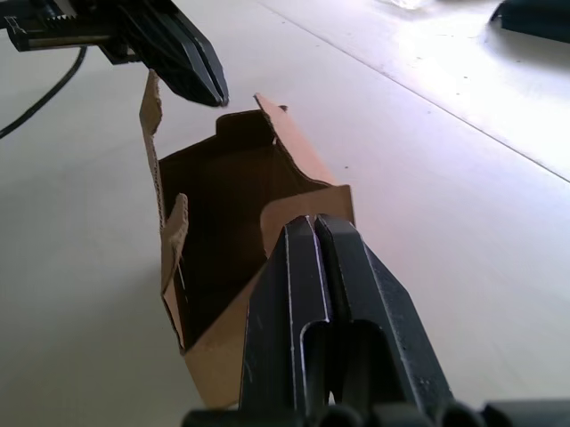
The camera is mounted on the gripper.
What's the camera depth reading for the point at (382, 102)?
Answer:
Depth: 30.6 cm.
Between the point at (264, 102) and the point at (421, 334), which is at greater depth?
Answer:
I'd go with the point at (264, 102).
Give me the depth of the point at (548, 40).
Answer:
Roughly 36.6 cm from the viewpoint.
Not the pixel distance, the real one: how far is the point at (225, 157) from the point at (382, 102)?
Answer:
They're about 18.0 cm apart.
